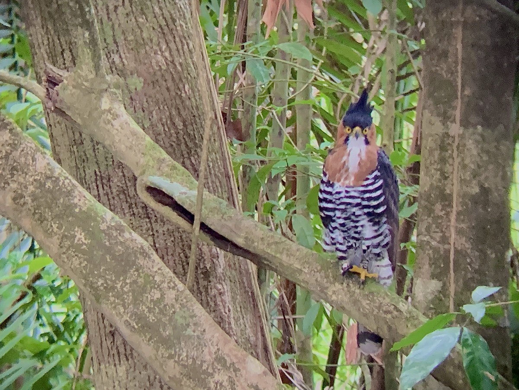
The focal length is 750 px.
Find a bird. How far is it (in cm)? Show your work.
Location: (360, 205)
Edges: (361, 93), (370, 353)
Span in the image = sqrt((370 - 361)^2 + (353 - 93)^2) = 260 px
Physical span ≈ 62.6 cm
Distance = focal length * physical span / span in the image = 750 * 62.6 / 260 = 180.6 cm
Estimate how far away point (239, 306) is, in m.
1.786
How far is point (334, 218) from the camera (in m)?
1.829
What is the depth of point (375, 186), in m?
1.758
